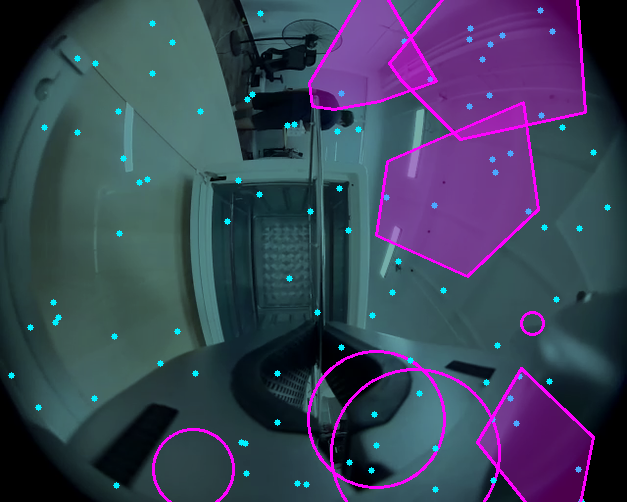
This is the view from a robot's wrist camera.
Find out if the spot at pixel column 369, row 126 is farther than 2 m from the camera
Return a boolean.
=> true
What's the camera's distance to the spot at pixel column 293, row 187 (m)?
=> 0.23
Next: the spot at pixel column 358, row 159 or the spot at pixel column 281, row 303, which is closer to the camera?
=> spot at pixel column 281, row 303
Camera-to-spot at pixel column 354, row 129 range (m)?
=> 2.64
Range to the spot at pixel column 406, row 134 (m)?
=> 2.62
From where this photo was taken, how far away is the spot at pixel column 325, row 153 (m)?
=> 2.89
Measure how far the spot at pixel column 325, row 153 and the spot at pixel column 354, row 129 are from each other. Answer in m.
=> 0.88
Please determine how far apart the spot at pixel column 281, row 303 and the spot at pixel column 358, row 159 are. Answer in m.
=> 3.63
